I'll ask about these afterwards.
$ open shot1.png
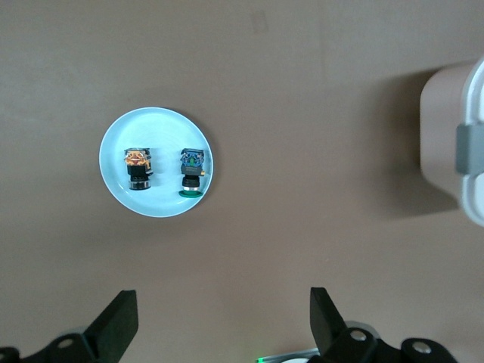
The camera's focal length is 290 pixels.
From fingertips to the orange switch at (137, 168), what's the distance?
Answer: Something like 35.8 cm.
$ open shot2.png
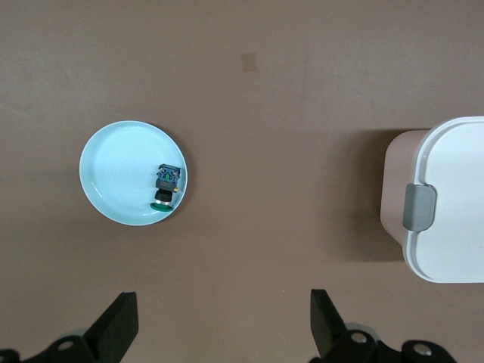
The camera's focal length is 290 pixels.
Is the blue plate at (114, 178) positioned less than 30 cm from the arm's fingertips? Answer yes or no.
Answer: no
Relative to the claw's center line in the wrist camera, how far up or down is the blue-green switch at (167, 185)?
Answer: Shift 3.1 cm up to line up.
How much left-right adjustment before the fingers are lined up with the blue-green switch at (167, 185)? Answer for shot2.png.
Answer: Approximately 12.1 cm to the left.
